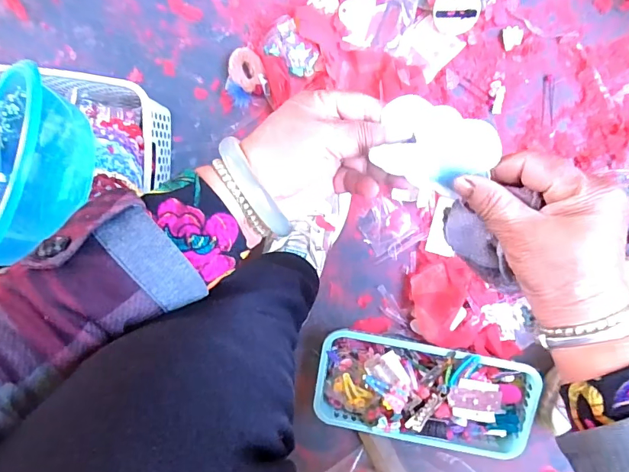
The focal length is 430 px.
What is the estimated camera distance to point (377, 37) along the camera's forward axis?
0.516m

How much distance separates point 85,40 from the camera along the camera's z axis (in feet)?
1.859

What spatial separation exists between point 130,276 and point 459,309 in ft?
1.366

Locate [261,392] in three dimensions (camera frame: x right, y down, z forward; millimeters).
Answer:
(-28, 82, 224)

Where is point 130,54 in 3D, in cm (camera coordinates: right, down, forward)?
(-24.2, -23.8, 56.5)

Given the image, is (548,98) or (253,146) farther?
(548,98)

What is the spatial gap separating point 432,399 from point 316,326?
0.571ft

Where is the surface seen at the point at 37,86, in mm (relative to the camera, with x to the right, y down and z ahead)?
(-256, -137, 397)

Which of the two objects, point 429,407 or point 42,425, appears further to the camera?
point 429,407

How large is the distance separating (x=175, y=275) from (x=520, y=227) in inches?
7.79

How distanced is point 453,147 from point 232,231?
0.147m

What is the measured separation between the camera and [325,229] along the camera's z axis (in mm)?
509

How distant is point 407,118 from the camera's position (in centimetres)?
27.4

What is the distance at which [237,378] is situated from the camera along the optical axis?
21.0cm

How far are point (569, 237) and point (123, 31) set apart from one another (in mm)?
577

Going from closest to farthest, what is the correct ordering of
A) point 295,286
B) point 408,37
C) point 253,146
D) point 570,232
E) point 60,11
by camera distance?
1. point 570,232
2. point 253,146
3. point 295,286
4. point 408,37
5. point 60,11

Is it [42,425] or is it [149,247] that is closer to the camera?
[42,425]

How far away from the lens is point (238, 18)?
539mm

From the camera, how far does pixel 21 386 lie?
0.220 metres

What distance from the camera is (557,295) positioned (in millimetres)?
232

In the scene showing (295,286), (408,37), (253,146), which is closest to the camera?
(253,146)

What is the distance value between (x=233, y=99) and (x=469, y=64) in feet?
0.965

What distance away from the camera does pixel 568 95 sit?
0.515m
